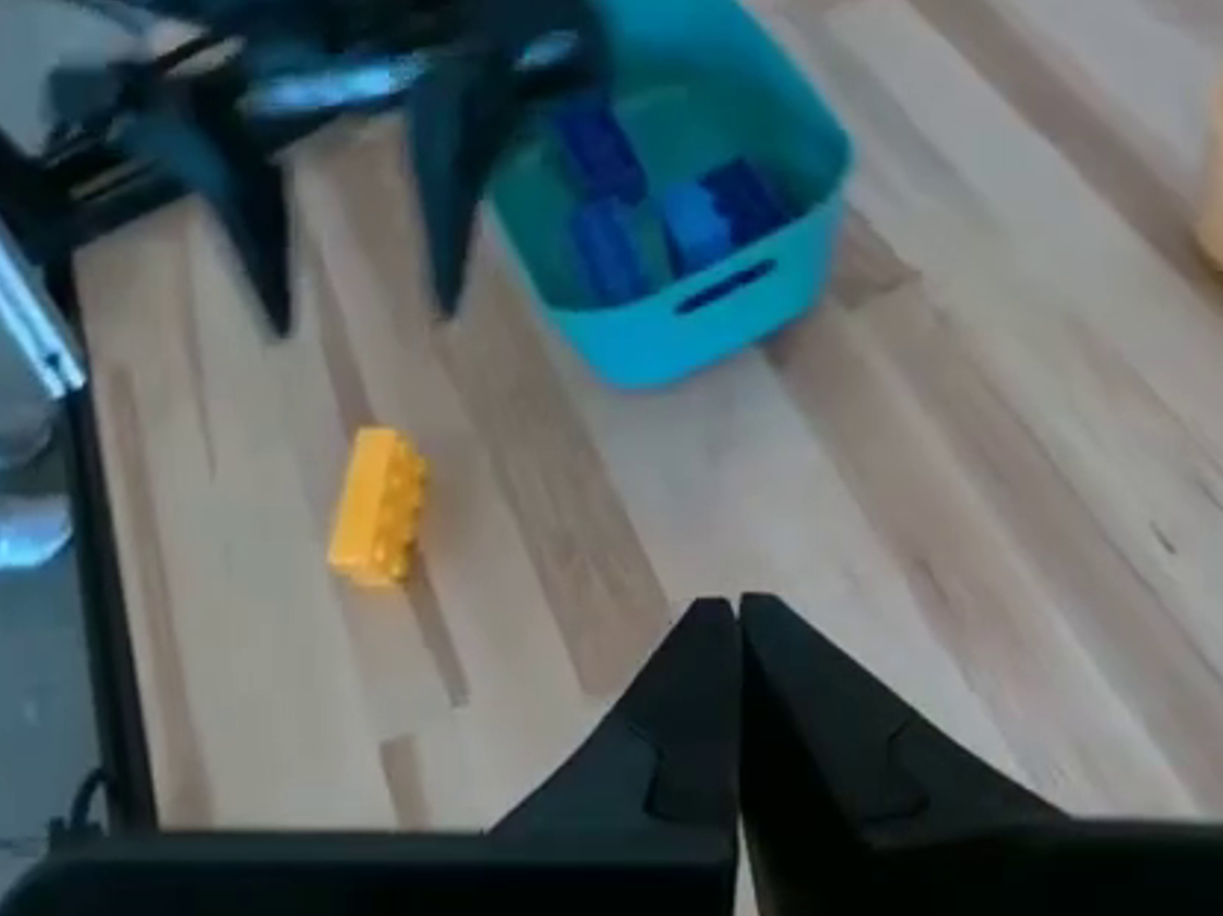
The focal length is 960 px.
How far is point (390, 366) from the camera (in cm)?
48.6
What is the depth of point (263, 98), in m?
0.31
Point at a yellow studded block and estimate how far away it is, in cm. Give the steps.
Location: (372, 540)
Endpoints: (363, 585), (395, 432)
Apparent size = √((395 − 363)² + (585 − 432)²) = 156 px
Actual size ≈ 6.9 cm
Depth = focal length × actual size / apparent size = 960 × 6.9 / 156 = 42.5 cm
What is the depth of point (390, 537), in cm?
41.8
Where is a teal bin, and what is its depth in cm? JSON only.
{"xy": [714, 98], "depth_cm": 50.4}
